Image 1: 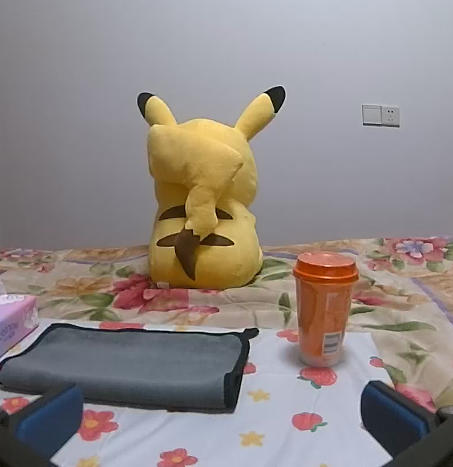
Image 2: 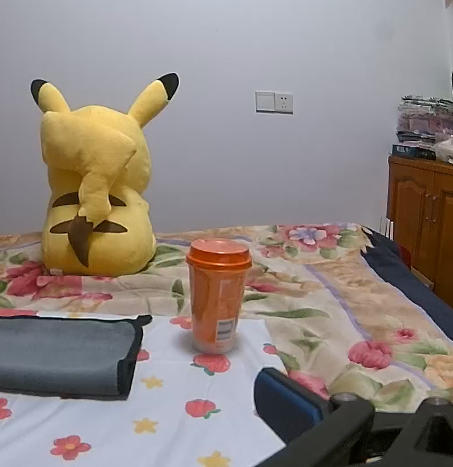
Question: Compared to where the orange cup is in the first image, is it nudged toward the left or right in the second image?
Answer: left

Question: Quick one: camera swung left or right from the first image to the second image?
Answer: right

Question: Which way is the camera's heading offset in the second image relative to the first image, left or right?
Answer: right

